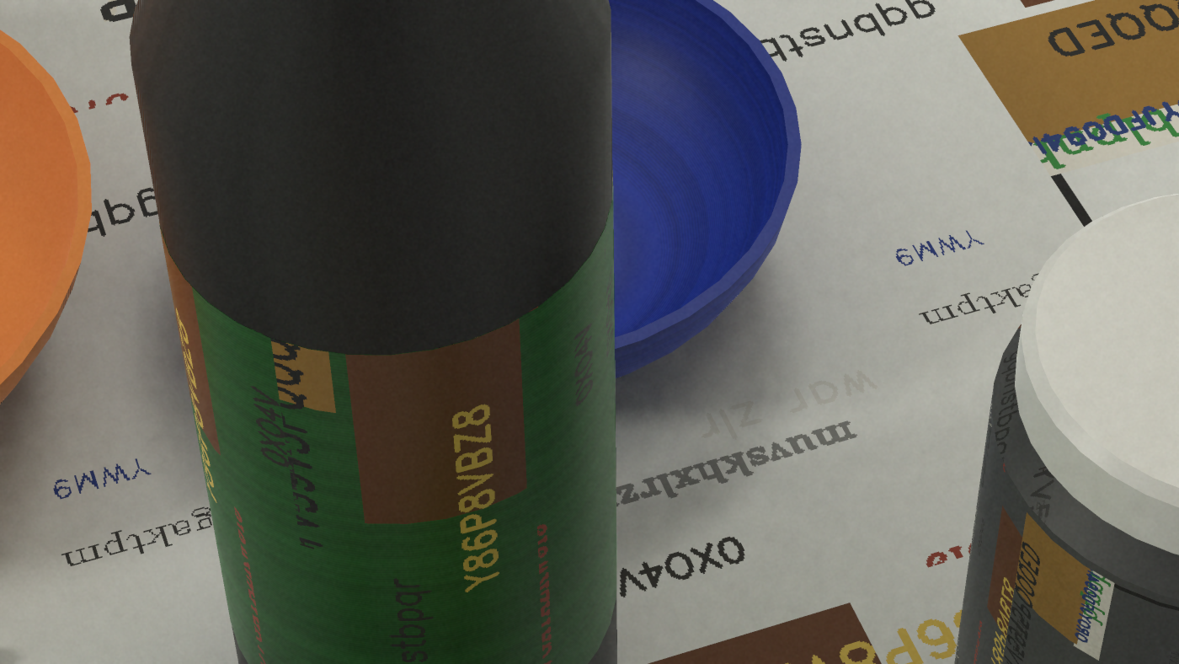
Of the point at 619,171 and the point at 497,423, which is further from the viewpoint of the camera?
the point at 619,171

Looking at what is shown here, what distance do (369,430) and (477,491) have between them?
26 mm

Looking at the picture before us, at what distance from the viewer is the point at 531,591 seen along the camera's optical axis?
51.3cm

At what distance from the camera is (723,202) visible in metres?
0.66

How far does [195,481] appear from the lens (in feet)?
2.07

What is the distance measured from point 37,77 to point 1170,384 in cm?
30.7

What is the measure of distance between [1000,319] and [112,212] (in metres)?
0.21

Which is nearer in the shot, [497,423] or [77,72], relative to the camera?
[497,423]

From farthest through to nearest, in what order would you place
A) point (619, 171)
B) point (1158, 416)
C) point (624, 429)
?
1. point (619, 171)
2. point (624, 429)
3. point (1158, 416)

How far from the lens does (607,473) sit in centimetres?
51.9

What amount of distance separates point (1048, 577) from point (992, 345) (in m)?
0.19

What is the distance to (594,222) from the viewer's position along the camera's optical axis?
0.46 meters

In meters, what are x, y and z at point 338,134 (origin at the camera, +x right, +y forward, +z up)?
(-0.037, 0.423, 0.029)

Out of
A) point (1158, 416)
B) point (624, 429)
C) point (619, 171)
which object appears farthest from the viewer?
point (619, 171)

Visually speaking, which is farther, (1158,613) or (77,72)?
(77,72)

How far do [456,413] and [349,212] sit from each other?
0.05 meters

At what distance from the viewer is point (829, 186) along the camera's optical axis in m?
0.69

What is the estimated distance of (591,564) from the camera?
52.7 centimetres

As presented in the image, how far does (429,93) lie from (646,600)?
20.9 centimetres

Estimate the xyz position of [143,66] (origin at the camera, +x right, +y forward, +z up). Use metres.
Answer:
(-0.069, 0.442, 0.041)

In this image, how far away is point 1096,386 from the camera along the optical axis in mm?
450

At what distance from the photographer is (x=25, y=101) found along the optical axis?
2.172 ft

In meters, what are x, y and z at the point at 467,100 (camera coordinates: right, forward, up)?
(-0.018, 0.425, 0.034)
